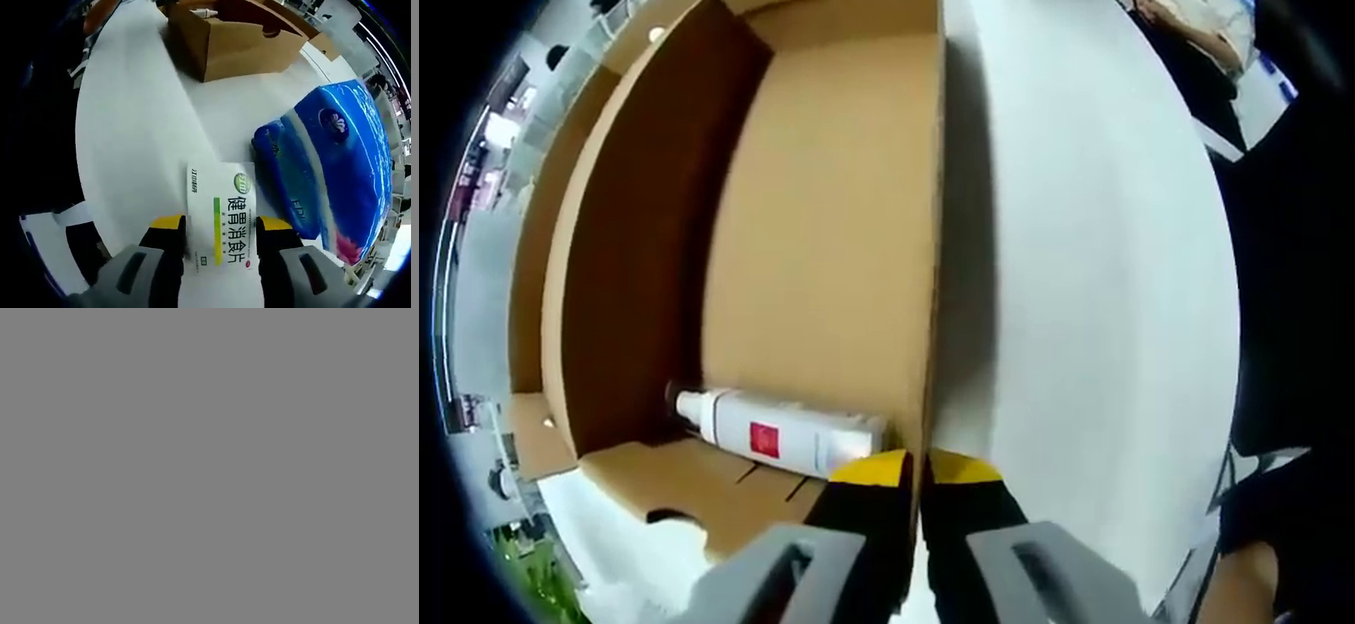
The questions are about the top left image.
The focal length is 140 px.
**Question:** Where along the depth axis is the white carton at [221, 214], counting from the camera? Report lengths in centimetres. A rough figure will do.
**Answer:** about 12 cm

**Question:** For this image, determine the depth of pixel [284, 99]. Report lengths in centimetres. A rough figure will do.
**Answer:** about 18 cm

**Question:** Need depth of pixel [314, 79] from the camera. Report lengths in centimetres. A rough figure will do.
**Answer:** about 21 cm

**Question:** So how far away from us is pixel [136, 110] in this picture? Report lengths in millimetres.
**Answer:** about 152 mm

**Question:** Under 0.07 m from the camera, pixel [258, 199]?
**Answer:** no

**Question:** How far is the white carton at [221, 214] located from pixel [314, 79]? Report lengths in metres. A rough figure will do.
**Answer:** about 0.33 m

